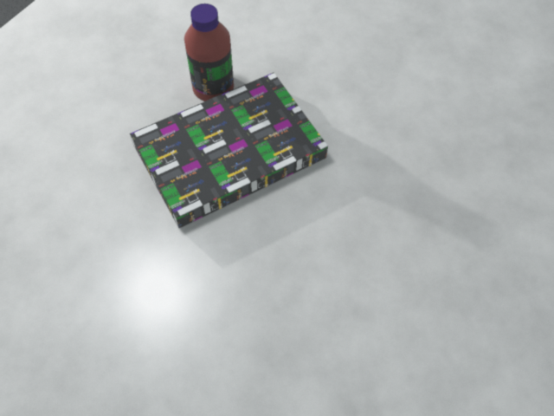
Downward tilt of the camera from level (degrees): 61 degrees
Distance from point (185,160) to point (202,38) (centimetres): 14 cm
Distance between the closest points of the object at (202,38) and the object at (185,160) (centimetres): 1 cm
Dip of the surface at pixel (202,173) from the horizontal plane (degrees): 0 degrees
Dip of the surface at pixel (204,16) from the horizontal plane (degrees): 0 degrees
